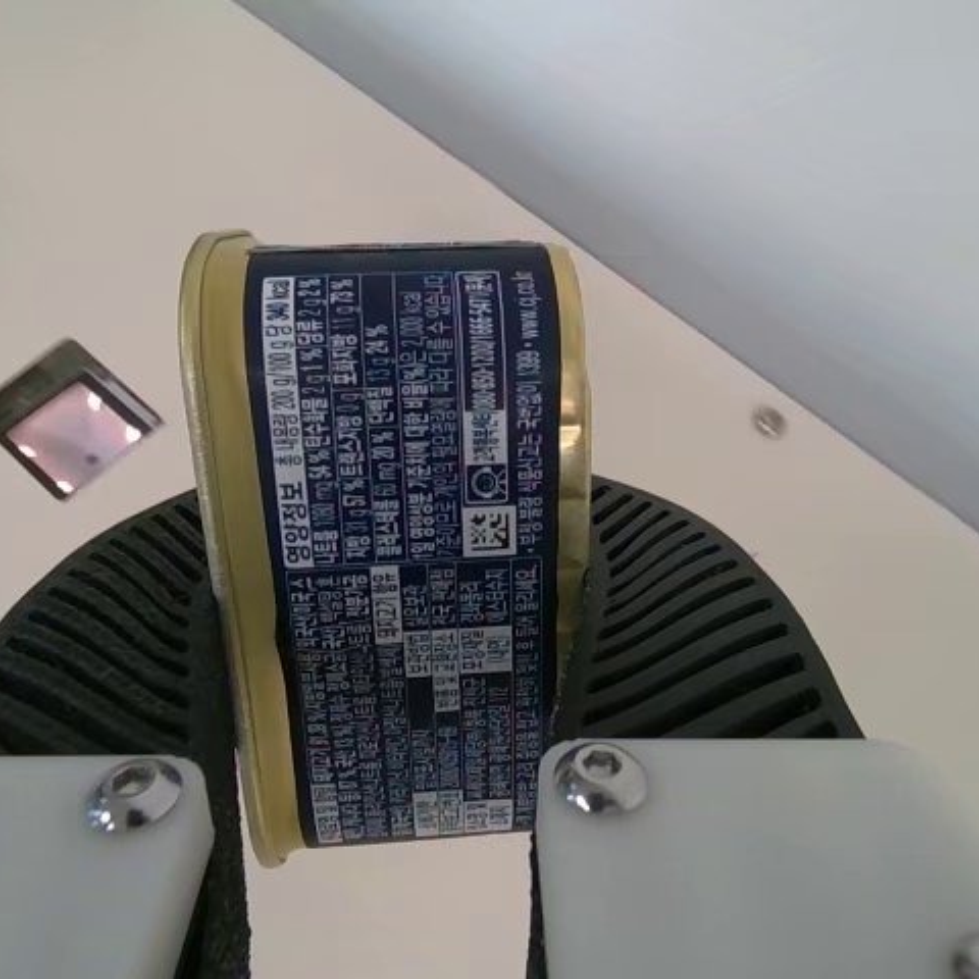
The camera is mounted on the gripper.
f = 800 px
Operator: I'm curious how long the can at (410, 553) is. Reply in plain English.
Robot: I'd say 7.7 cm.
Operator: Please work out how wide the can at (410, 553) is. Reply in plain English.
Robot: I'd say 4.6 cm.
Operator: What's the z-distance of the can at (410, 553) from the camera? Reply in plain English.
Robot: 9.6 cm.
